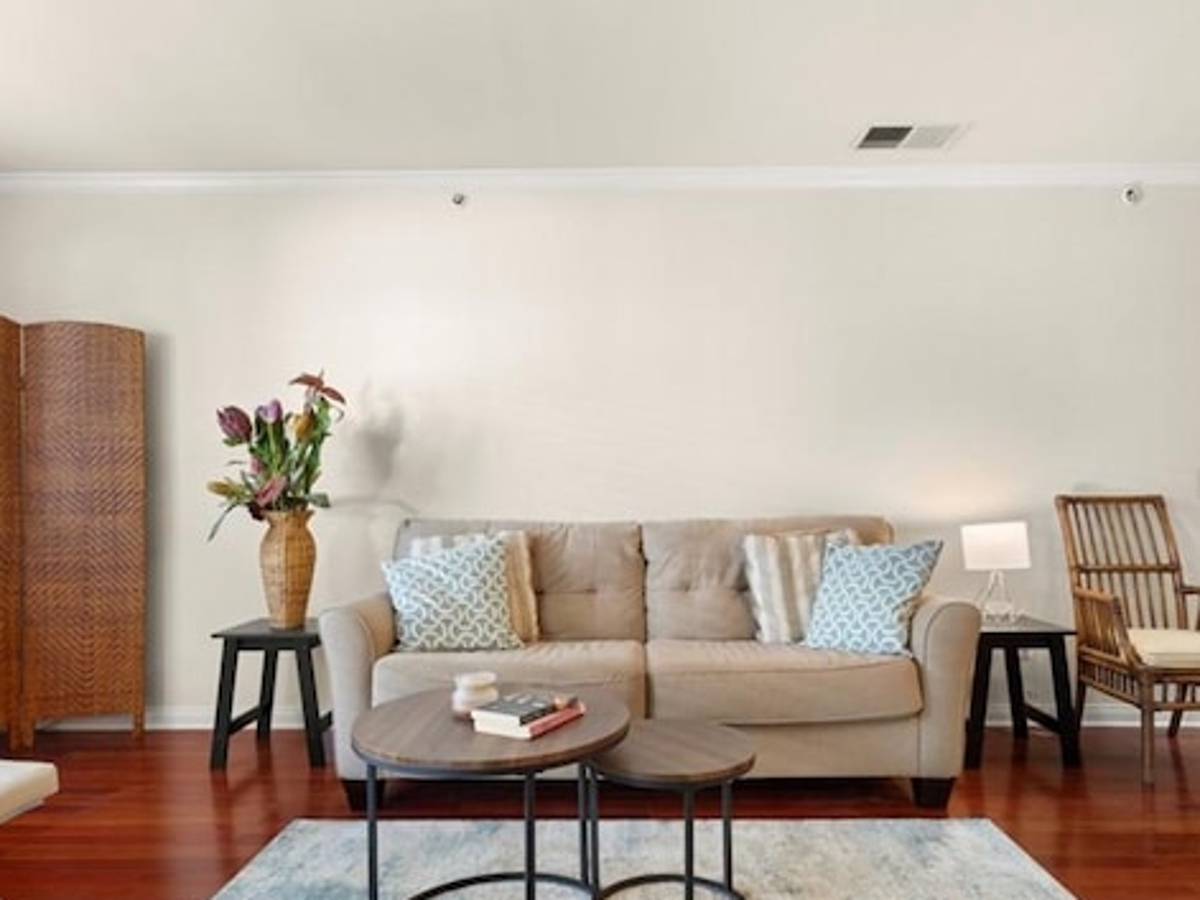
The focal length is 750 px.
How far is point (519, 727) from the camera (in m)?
1.593
